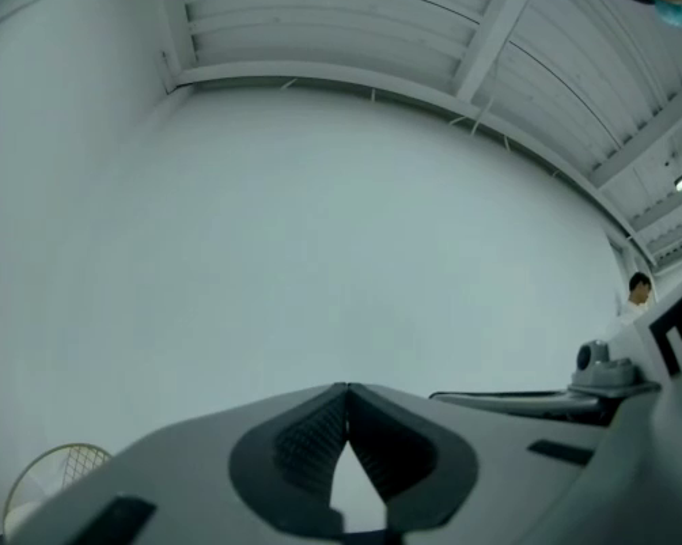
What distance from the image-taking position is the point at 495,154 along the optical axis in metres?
1.18

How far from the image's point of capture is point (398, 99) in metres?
1.29

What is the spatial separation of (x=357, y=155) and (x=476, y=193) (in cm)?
61.1

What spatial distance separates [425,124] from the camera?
1176 millimetres

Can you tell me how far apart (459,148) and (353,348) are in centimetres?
135.7

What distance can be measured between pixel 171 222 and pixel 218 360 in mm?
506

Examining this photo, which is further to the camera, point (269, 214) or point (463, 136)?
point (463, 136)

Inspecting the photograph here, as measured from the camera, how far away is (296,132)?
35.36 inches

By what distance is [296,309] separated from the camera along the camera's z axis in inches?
21.12

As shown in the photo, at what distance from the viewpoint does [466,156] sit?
1050 millimetres

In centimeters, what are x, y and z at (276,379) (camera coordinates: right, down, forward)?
(-16.1, 26.2, 45.4)

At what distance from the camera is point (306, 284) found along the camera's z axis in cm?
56.9

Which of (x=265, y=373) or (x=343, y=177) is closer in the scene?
(x=265, y=373)

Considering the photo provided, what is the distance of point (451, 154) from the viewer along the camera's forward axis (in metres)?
1.03

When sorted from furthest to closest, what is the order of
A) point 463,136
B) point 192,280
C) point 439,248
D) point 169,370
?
point 463,136
point 439,248
point 192,280
point 169,370

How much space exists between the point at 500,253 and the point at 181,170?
1.39 m

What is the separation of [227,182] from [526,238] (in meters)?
1.37

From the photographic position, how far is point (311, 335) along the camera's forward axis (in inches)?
20.16

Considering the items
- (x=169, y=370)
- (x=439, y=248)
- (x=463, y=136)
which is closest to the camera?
(x=169, y=370)

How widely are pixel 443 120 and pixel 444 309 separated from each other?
5.100ft

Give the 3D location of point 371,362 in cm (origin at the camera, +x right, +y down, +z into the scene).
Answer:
(7.9, 23.4, 50.0)

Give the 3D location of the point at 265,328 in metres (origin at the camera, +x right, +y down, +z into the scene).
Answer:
(-0.196, 0.143, 0.504)
